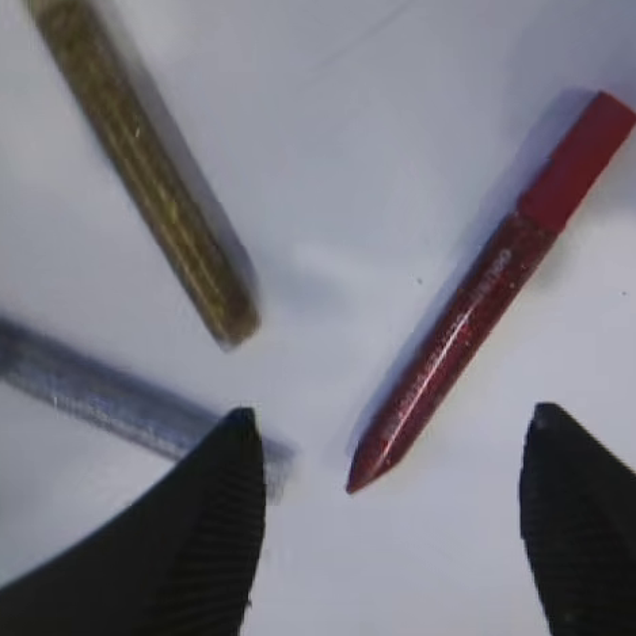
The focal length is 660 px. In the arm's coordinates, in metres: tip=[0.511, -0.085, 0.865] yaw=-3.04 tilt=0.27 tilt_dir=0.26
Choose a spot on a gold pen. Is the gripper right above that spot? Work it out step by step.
Gold pen: at (71, 26)
Going straight down, the gripper lands at: (450, 265)
Offset right in the image ≈ -0.100 m
Offset up in the image ≈ 0.057 m
Image right, in the arm's axes = (cos(yaw), sin(yaw)) = (cos(-3.04), sin(-3.04)) = (-0.995, -0.101)
Image up, in the arm's axes = (-sin(yaw), cos(yaw)) = (0.101, -0.995)
Move = offset right × image right + offset up × image up = -0.100 × (-0.995, -0.101) + 0.057 × (0.101, -0.995) = (0.105, -0.047) m
Goal = tip + move = (0.511, -0.085) + (0.105, -0.047) = (0.616, -0.132) m
Distance to move = √(0.105² + (-0.047)²) = 0.115 m
Lined up (within 0.02 m)? 0.115 ≥ 0.02, so no
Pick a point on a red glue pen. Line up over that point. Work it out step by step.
Red glue pen: at (525, 235)
Going straight down, the gripper lands at: (450, 265)
Offset right in the image ≈ 0.020 m
Offset up in the image ≈ 0.015 m
Image right, in the arm's axes = (cos(yaw), sin(yaw)) = (cos(-3.04), sin(-3.04)) = (-0.995, -0.101)
Image up, in the arm's axes = (-sin(yaw), cos(yaw)) = (0.101, -0.995)
Move = offset right × image right + offset up × image up = 0.020 × (-0.995, -0.101) + 0.015 × (0.101, -0.995) = (-0.018, -0.017) m
Goal = tip + move = (0.511, -0.085) + (-0.018, -0.017) = (0.493, -0.102) m
Distance to move = √((-0.018)² + (-0.017)²) = 0.025 m
Lined up before the move (within 0.02 m)? 0.025 ≥ 0.02, so no
